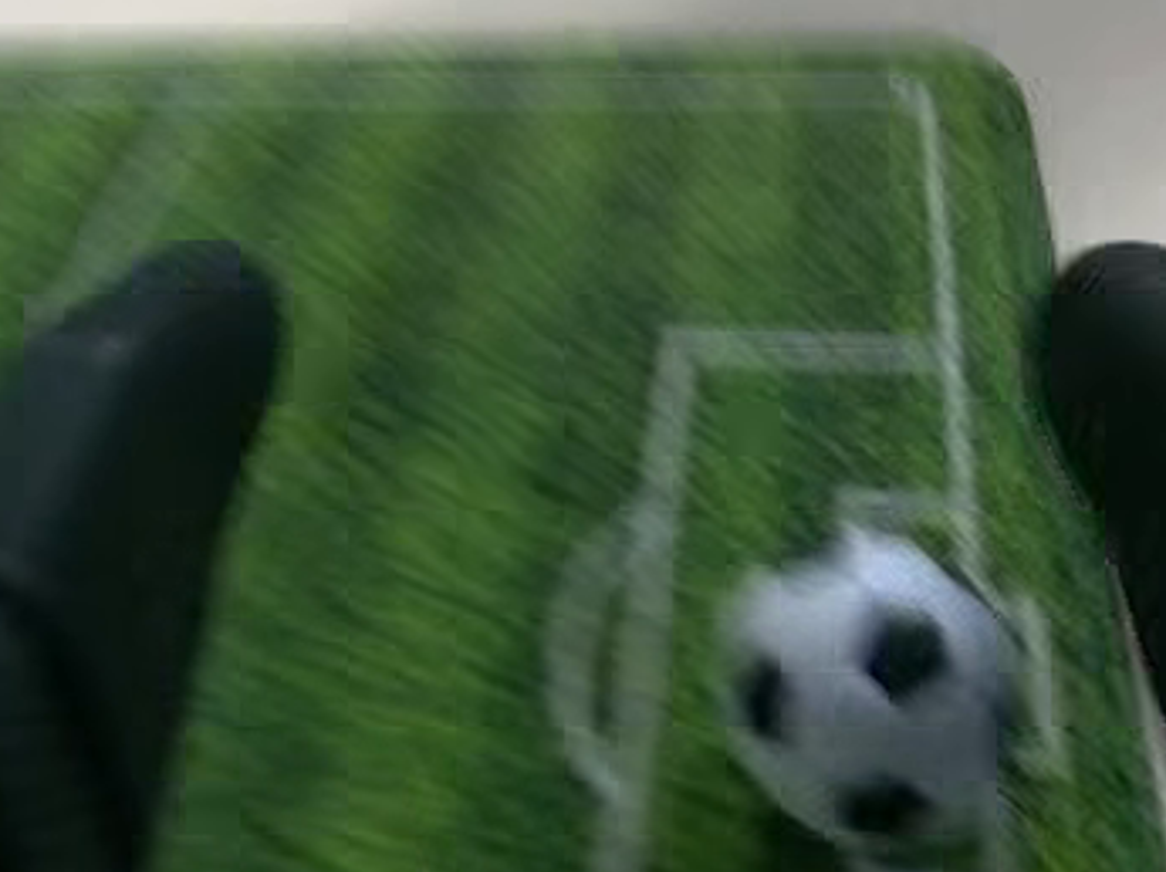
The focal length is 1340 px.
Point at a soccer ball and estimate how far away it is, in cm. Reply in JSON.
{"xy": [870, 697], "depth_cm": 9.7}
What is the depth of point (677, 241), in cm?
16.7
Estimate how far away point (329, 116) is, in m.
0.200
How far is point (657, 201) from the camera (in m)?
0.173
